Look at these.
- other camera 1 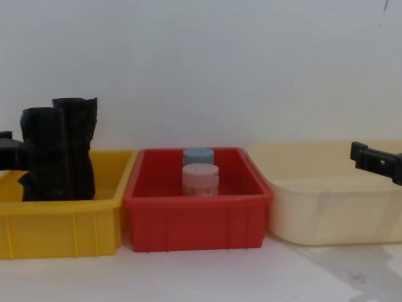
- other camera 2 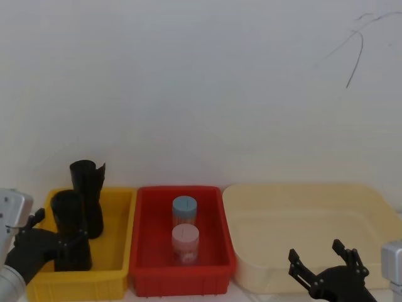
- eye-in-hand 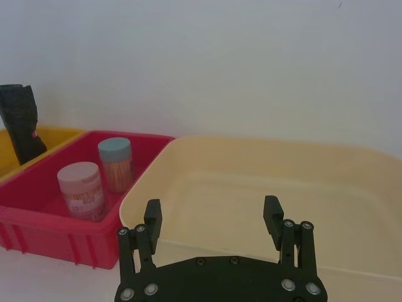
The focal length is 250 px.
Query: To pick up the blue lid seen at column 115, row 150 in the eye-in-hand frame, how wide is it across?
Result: 4.8cm
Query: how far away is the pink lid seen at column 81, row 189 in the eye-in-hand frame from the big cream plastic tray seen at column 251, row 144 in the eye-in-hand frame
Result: 26.9cm
